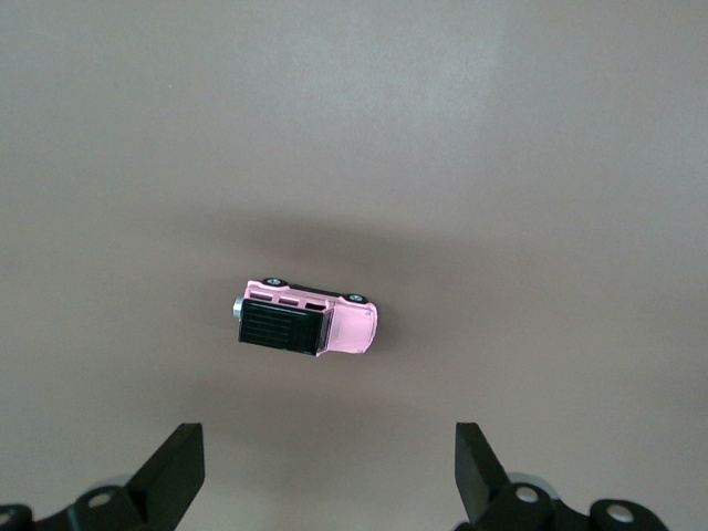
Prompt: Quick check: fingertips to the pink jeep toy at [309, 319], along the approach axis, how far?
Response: ~21.0 cm

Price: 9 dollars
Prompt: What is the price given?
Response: The price is 9 dollars.

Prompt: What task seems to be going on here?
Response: The gripper seems to be positioned to pick up a small toy car.

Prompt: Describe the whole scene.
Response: The camera looks down at a smooth, greyish surface with soft shadows on it. A small pink and black toy vehicle rests near the middle, and nothing else is on the surface. Two dark gripper fingers reach in from the bottom left and bottom right.

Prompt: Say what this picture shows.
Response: A pink toy car with a black roof sits on a plain grey surface, with two black gripper fingers at the bottom edge.

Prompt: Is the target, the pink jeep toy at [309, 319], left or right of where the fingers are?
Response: left

